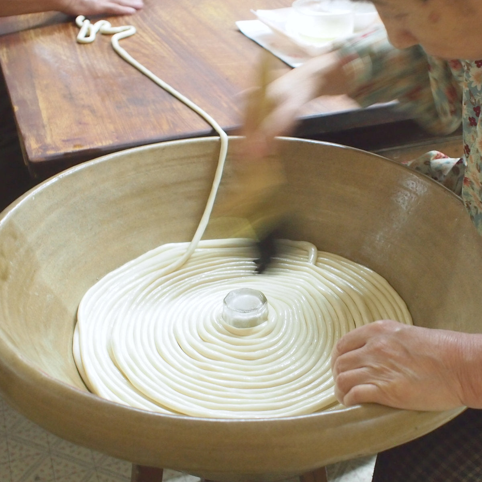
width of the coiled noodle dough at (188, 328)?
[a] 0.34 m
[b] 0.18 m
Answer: a
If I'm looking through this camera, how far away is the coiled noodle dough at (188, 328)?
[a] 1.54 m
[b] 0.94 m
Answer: b
